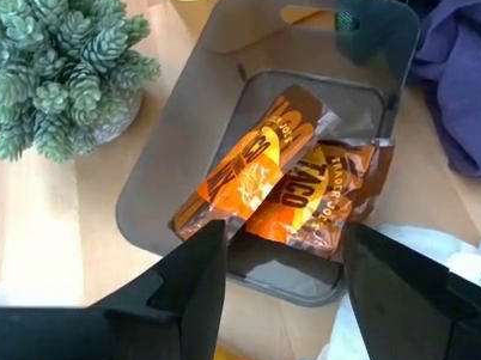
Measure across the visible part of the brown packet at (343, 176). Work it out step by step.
True size ≈ 8.5 cm
Opposite edges: (284, 243), (377, 139)
Size in pixels = √((377 − 284)² + (243 − 139)²) = 140 px
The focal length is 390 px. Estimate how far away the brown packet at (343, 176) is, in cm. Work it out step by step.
Distance from the camera = focal length × true size / size in pixels = 390 × 8.5 / 140 = 23.7 cm
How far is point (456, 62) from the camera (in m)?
0.219
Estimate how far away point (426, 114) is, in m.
0.299
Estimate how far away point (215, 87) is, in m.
0.304
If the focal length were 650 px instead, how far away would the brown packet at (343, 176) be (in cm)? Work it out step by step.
Distance from the camera = focal length × true size / size in pixels = 650 × 8.5 / 140 = 39.5 cm
